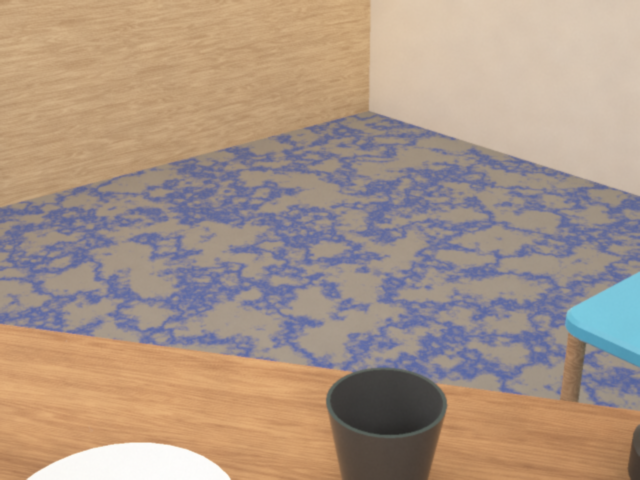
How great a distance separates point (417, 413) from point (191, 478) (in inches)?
6.77

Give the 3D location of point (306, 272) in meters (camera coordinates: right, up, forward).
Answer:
(-0.038, -0.091, 2.514)

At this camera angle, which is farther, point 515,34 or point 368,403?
point 515,34

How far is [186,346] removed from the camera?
216.1cm

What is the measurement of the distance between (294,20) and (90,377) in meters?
2.88

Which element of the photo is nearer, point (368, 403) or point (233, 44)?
point (368, 403)

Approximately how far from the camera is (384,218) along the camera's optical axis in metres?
2.86

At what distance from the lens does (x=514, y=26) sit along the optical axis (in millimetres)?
3212

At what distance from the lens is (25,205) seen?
9.772 ft

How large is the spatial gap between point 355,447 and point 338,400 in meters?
0.05

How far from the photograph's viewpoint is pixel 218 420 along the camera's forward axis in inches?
29.42

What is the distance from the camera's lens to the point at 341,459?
0.64 metres

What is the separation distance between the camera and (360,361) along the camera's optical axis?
82.44 inches

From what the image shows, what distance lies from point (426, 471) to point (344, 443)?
0.07 metres

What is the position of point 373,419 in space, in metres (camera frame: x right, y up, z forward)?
(0.041, -0.136, 0.683)

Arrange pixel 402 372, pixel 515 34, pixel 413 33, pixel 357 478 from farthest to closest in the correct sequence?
pixel 413 33 > pixel 515 34 > pixel 402 372 > pixel 357 478

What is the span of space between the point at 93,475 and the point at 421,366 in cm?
148.1

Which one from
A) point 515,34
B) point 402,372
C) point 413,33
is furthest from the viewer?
point 413,33

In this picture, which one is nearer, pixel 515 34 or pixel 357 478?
pixel 357 478

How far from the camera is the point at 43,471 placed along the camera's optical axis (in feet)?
2.08

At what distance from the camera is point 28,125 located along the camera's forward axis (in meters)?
2.94

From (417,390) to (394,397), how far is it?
0.81 inches

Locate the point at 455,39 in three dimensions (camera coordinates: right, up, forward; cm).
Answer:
(51.9, 76.8, 344.1)
